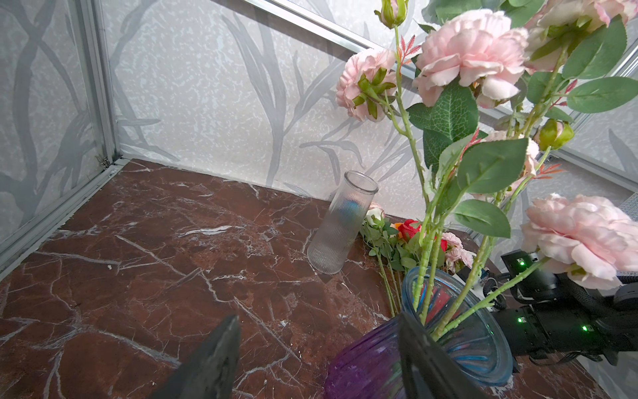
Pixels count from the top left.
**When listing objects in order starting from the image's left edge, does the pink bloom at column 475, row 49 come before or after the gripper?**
After.

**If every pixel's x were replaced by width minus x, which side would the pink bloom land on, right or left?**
Left.

